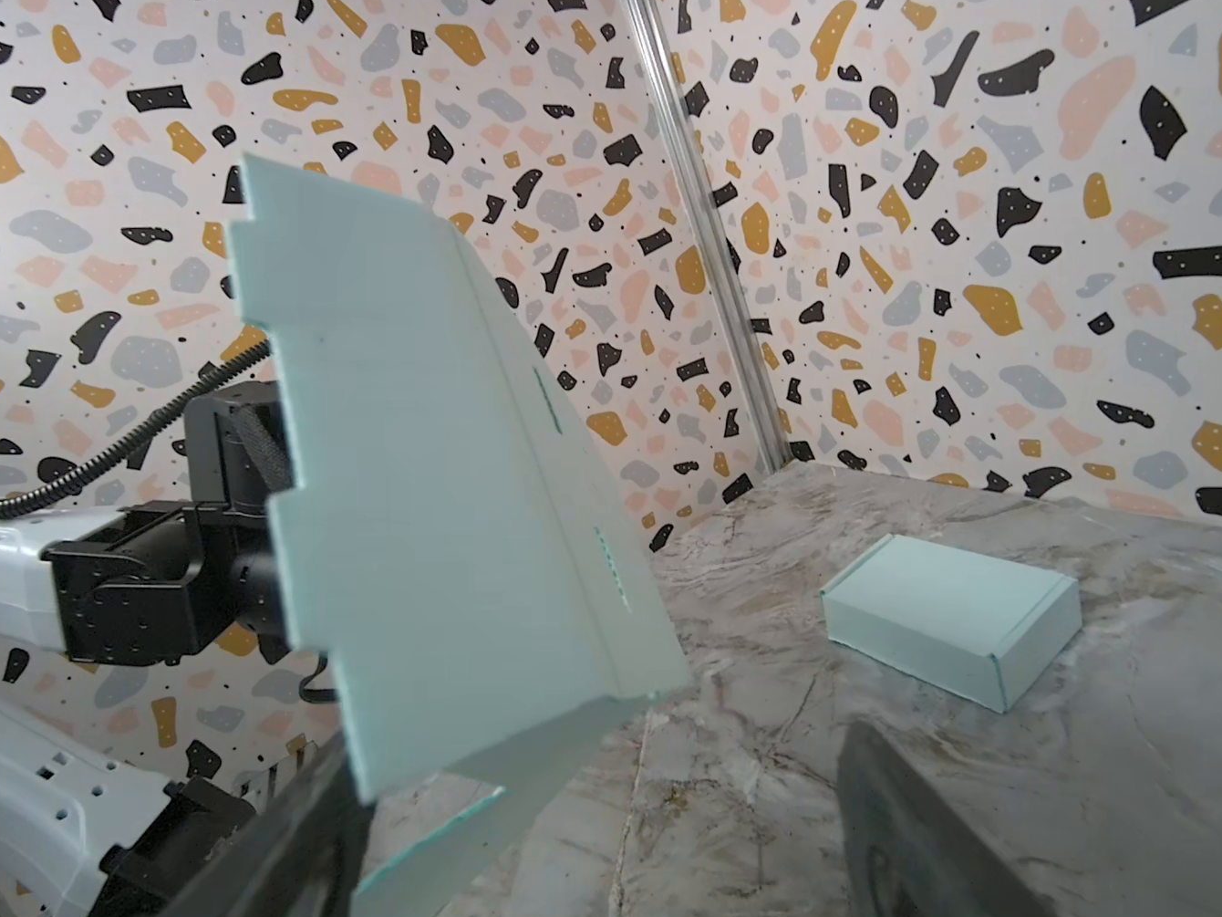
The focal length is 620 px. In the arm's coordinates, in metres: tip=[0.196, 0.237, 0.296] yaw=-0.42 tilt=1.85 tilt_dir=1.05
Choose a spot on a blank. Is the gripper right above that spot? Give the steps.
Blank: pixel (443, 508)
Going straight down, the gripper lands at: (598, 755)
Offset right in the image ≈ -0.010 m
Offset up in the image ≈ 0.003 m
Image right, in the arm's axes = (cos(yaw), sin(yaw)) = (cos(-0.42), sin(-0.42)) = (0.913, -0.408)
Image up, in the arm's axes = (-sin(yaw), cos(yaw)) = (0.408, 0.913)
Move = offset right × image right + offset up × image up = -0.010 × (0.913, -0.408) + 0.003 × (0.408, 0.913) = (-0.008, 0.007) m
Goal = tip + move = (0.196, 0.237) + (-0.008, 0.007) = (0.188, 0.244) m
Length of the move = √((-0.008)² + 0.007²) = 0.011 m
Lined up (within 0.02 m)? 0.011 < 0.02, so yes
